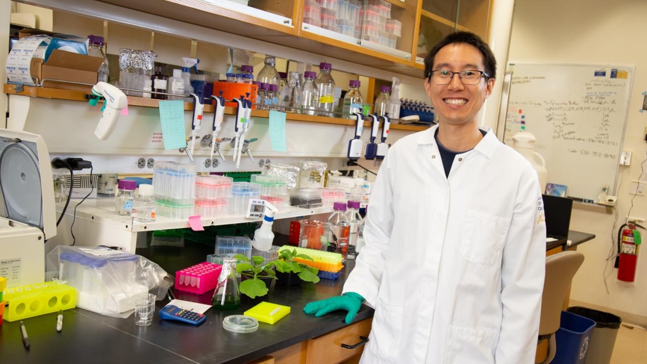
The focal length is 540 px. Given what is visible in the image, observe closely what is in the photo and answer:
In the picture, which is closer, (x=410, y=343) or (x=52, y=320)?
(x=52, y=320)

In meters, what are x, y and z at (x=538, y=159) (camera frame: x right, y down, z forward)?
(2.00, -0.21, 5.00)

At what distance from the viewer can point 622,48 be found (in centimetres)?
473

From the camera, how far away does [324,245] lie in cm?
227

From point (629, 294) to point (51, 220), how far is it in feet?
15.9

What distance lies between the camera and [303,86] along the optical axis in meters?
2.67

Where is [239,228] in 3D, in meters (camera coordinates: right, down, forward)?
(-0.36, 0.20, 2.34)

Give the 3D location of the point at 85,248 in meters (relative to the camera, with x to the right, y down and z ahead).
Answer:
(-0.69, 0.19, 1.56)

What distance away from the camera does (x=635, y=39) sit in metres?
4.68

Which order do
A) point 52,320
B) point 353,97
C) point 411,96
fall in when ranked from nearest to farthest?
point 52,320, point 353,97, point 411,96

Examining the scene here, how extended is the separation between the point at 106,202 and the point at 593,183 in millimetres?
4326

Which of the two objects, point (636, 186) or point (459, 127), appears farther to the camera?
point (636, 186)

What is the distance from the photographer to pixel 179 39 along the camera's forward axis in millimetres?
2248

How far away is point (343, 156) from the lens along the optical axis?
2992mm

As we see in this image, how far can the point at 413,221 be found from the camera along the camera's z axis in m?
1.65

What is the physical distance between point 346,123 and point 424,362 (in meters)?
1.50

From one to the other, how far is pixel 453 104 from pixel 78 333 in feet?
3.88

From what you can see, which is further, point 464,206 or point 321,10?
point 321,10

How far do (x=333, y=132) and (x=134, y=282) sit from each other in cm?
151

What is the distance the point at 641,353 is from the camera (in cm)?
409

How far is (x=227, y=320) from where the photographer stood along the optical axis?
1.44m

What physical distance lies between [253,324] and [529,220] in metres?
0.84

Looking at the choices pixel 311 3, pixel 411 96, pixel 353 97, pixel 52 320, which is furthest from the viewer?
pixel 411 96
